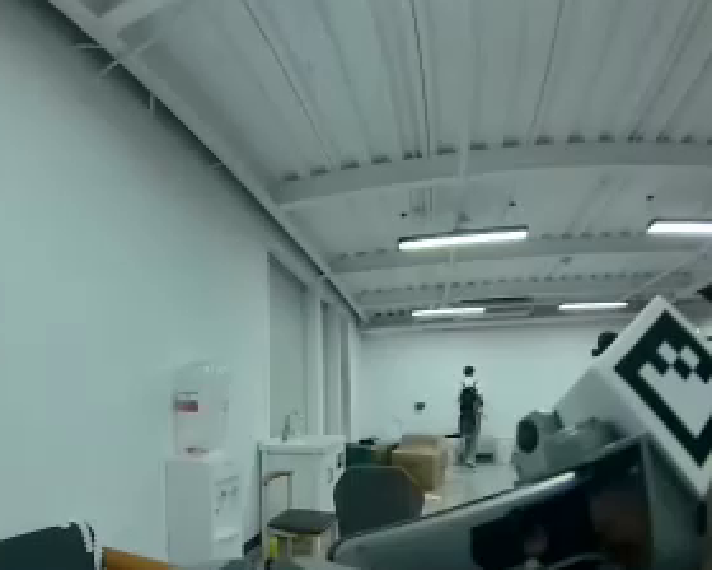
### The spot at pixel column 24, row 131 further away than the spot at pixel column 458, row 466?
Nope

### What's the z-distance of the spot at pixel column 255, row 169 from the camera (m)? No need to be exact. Answer in a sentence.
The depth is 3.0 meters.

### What's the camera's distance to the spot at pixel column 194, row 136 (m)? No need to be exact. Tell me briefly.
About 2.5 meters from the camera.

### Report the depth value at the spot at pixel column 471, row 426. [m] No need to be exact. Tell me briefly.
Roughly 4.9 meters from the viewpoint.

### Along the viewing direction, how far away is the spot at pixel column 471, row 418 (m)? No need to be exact. Answer in a sentence.
Its depth is about 5.0 meters.

### What is the depth value of the spot at pixel column 448, row 293 (m)? No need to be exact. Tell me briefly.
Roughly 5.8 meters.

### Based on this photo, what's the distance between the spot at pixel column 458, row 466 and the spot at pixel column 471, row 418 (m)? No need to be exact. Tell me briefly.
Estimated: 0.7 meters.

